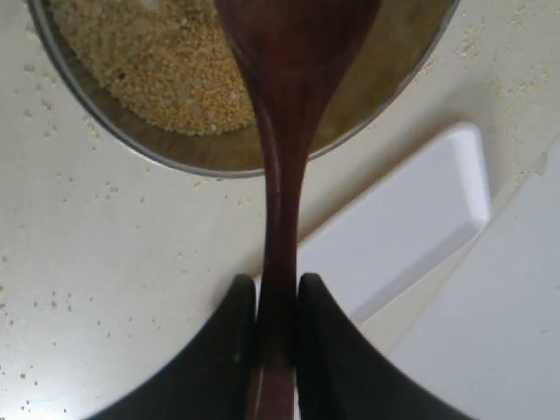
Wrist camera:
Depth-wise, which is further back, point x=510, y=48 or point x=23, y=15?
Point x=510, y=48.

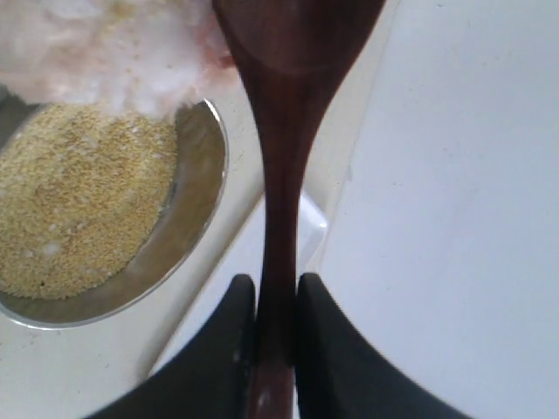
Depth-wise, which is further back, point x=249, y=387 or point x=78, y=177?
Point x=78, y=177.

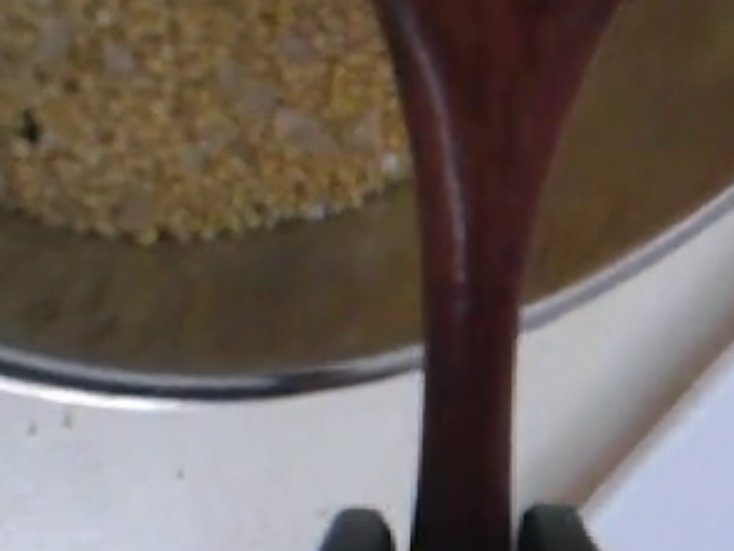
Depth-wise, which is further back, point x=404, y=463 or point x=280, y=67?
Point x=404, y=463.

